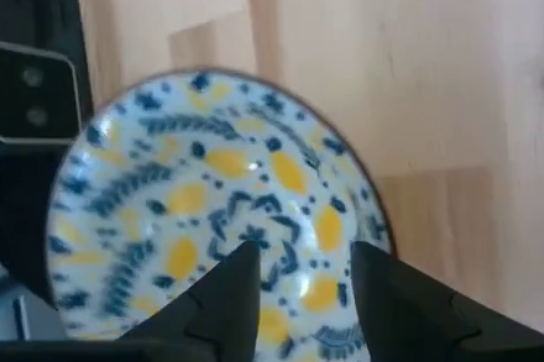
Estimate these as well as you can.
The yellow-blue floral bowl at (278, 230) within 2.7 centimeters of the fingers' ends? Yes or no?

no

